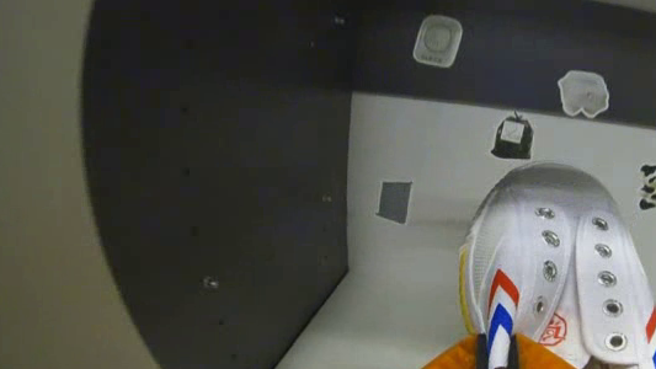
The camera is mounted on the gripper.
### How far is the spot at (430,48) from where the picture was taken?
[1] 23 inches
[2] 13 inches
2

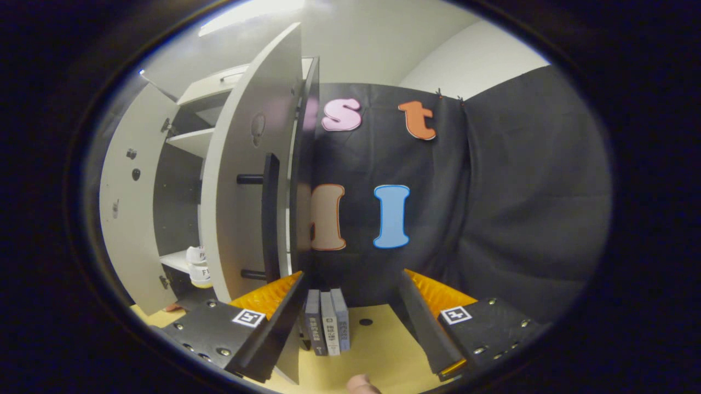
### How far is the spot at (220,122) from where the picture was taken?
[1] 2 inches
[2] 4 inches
2

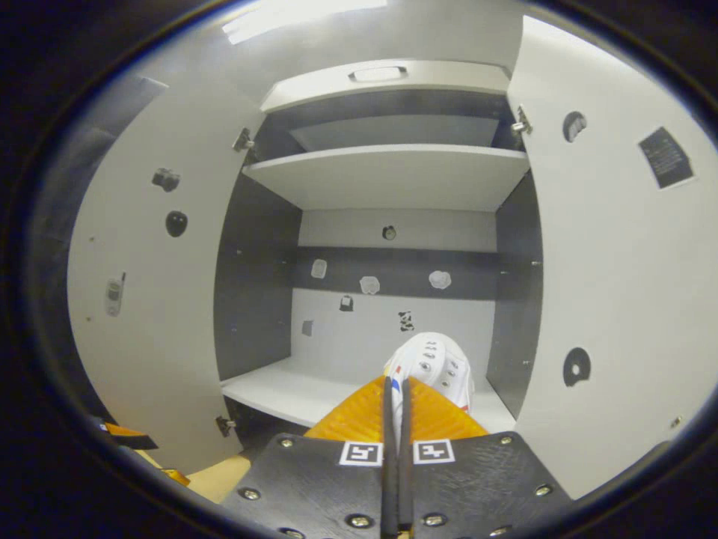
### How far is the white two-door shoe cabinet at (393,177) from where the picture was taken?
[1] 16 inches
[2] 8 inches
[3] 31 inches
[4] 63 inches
1

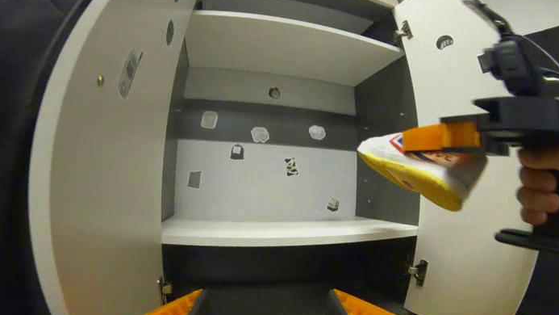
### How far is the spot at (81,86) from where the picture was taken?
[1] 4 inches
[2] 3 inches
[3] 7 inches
1

